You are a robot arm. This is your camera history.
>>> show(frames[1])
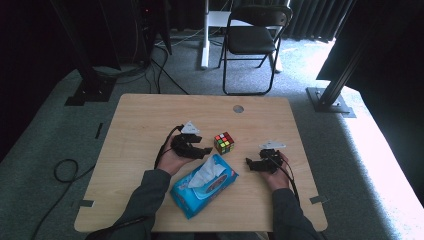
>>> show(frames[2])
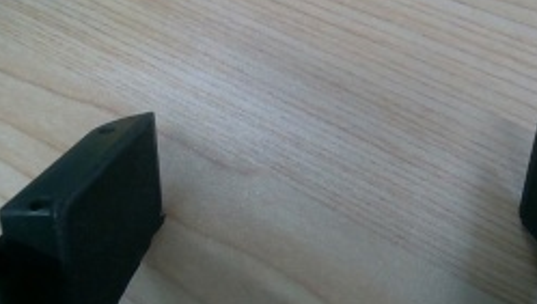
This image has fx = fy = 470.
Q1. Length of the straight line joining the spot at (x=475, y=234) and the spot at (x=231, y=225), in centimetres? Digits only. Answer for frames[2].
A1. 5

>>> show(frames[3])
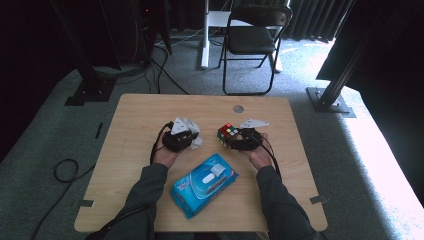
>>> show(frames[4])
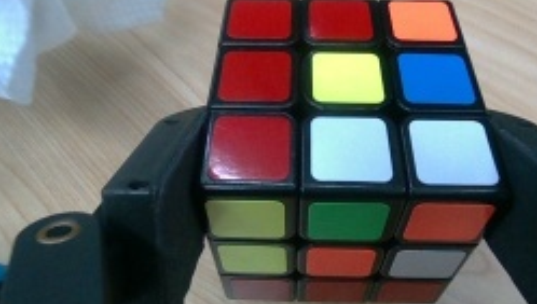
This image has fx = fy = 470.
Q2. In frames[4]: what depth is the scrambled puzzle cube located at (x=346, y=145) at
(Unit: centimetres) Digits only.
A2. 8

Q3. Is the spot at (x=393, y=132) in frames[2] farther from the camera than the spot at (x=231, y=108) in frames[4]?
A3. Yes.

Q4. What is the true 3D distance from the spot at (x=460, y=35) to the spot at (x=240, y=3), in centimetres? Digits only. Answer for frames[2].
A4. 6

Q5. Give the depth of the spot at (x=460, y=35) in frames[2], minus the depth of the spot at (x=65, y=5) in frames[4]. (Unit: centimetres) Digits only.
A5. -5

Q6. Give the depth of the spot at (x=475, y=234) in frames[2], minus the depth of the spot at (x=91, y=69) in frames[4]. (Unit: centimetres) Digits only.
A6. -16

